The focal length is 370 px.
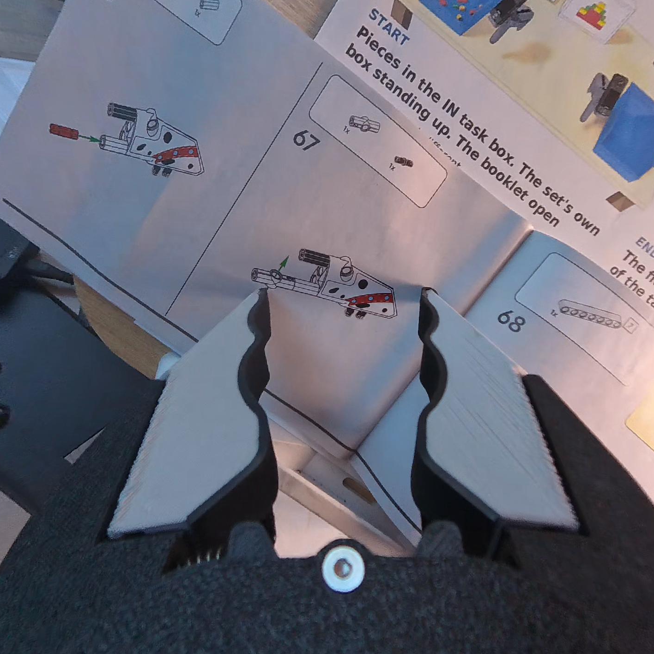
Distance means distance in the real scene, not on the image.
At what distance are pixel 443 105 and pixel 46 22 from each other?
114.93 inches

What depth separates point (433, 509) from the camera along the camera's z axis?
0.235 ft

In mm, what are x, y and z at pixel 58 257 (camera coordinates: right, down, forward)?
(-110, -28, 161)

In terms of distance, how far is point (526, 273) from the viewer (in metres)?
0.14

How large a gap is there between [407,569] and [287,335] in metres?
0.11

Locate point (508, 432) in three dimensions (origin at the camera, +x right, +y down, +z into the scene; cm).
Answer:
(3.8, 2.2, 7.5)

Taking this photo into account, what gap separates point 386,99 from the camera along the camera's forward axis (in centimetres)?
13.7

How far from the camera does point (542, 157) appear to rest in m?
0.14

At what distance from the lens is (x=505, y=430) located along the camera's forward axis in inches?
2.97

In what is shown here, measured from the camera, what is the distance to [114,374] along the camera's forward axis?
321 mm

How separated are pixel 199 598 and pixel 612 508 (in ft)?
0.22

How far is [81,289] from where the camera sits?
0.548ft

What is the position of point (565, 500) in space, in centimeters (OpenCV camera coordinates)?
(4.2, 3.0, 6.2)

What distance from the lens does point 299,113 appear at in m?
0.14

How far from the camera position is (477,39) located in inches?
5.12

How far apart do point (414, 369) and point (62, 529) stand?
11.9 centimetres
